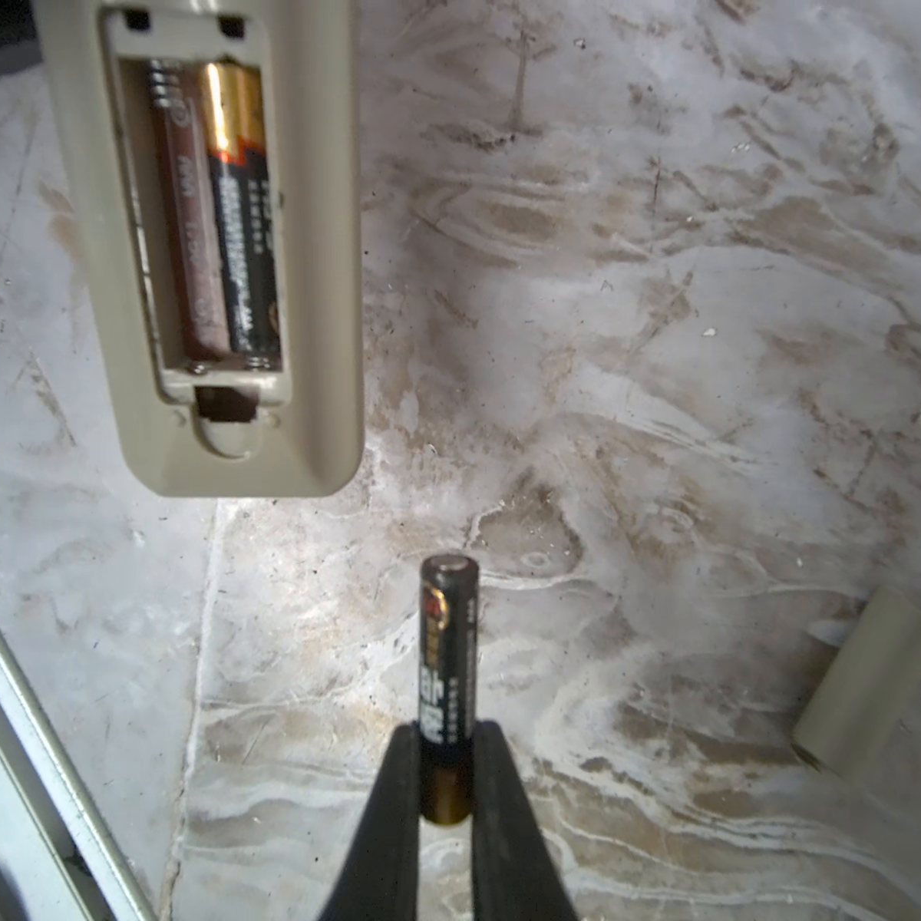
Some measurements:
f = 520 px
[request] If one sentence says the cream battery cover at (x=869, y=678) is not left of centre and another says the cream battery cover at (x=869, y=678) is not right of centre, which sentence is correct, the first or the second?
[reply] the first
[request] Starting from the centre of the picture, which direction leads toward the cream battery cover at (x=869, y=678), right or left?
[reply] right
